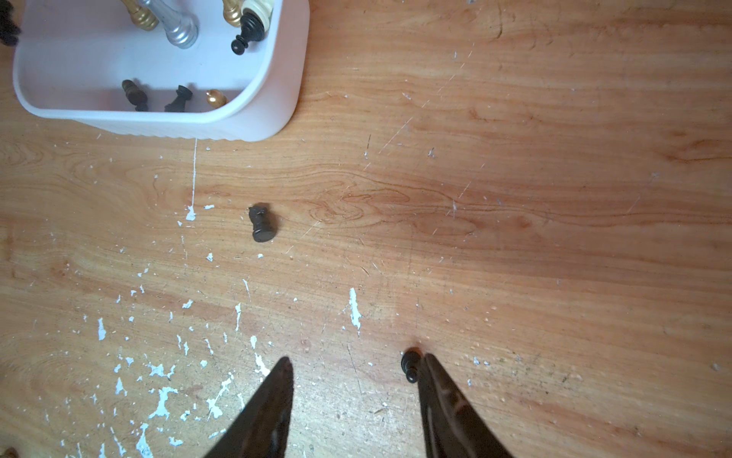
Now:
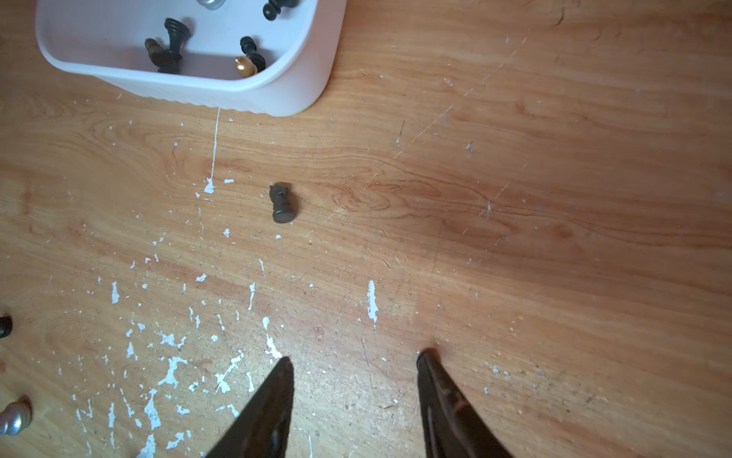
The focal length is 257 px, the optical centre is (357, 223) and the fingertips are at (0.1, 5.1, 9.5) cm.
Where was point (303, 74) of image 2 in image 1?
[271, 101]
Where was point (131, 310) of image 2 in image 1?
[118, 345]
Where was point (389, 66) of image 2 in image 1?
[352, 87]
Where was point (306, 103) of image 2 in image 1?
[278, 126]
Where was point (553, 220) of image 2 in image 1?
[513, 212]
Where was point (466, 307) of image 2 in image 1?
[442, 303]
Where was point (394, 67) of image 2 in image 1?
[357, 87]
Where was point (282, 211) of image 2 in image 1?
[261, 230]
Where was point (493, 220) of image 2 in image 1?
[459, 218]
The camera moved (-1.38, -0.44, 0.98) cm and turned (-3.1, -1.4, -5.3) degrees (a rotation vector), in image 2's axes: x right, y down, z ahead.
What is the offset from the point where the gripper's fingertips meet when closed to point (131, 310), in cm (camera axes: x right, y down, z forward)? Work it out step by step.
Match in image 1: (118, 345)
Lens distortion: small
With the camera's turn undone = (118, 345) rotated by (3.1, 1.4, 5.3) degrees = (125, 305)
Disparity in x = 125 − 131 = -6 px, too small to triangulate
Depth ≈ 24.5 cm
Right of the camera ≈ -21.6 cm
Down from the camera ≈ 7.8 cm
From the fingertips = (right, down, depth) − fingertips = (-21.6, 7.8, 24.5) − (0.1, 5.1, 9.5) = (-21.7, 2.7, 15.0) cm
Would the fingertips close on that exact spot? no
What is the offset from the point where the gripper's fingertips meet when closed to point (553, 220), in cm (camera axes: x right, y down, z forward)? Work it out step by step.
Match in image 1: (513, 212)
Lens distortion: small
With the camera's turn undone = (513, 212) rotated by (3.1, 1.4, 5.3) degrees = (523, 213)
Disparity in x = 523 − 553 = -30 px
Pixels from centre = 523 − 357 = 166 px
Depth = (focal length × move right − pixels from centre × move ahead) ÷ disparity = (257 × (-1.38) − 166 × 0.98) ÷ (-30) = (-354.66 − 162.68) ÷ (-30) = -517.34 ÷ (-30) = 17.2 cm
Right of the camera = (x − centre x) × depth ÷ focal length = (553 − 357) × 17.2 ÷ 257 = 13.1 cm
Down from the camera = (y − centre y) × depth ÷ focal length = (220 − 223) × 17.2 ÷ 257 = -0.2 cm
From the fingertips = (right, down, depth) − fingertips = (13.1, -0.2, 17.2) − (0.1, 5.1, 9.5) = (13.0, -5.3, 7.7) cm
Would the fingertips close on that exact spot? no
